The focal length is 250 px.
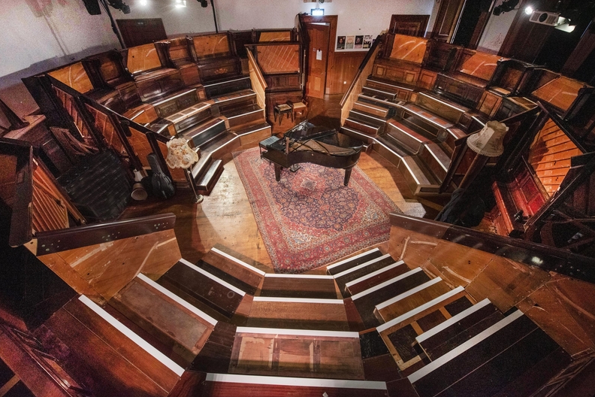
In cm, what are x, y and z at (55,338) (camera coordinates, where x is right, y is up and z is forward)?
(-167, -97, 172)

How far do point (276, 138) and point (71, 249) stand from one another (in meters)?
3.68

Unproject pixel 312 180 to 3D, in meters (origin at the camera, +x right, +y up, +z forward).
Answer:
(0.30, 0.37, 5.29)

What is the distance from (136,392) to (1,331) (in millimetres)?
864

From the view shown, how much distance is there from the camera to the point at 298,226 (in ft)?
14.1

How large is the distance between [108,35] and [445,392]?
7544 mm

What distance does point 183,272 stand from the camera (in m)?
2.77

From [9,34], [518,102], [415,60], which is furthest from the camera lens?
[415,60]

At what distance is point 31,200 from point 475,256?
367cm

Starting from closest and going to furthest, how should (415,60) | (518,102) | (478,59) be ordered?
(518,102) < (478,59) < (415,60)

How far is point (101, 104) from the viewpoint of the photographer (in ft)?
13.0

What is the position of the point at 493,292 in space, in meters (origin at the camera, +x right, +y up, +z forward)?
(1.66, -0.80, 2.15)

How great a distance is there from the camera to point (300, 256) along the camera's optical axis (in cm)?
384

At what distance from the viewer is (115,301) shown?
2.20 m

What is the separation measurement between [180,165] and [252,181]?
1446mm

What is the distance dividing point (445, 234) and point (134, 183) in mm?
4959

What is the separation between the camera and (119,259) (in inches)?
87.8

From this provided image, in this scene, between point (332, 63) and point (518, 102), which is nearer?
point (518, 102)

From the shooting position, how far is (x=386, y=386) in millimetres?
1607

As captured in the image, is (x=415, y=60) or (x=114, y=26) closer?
(x=114, y=26)

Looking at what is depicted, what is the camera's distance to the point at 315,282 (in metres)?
2.97

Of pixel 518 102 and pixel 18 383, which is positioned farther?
pixel 518 102

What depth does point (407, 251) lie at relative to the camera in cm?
302
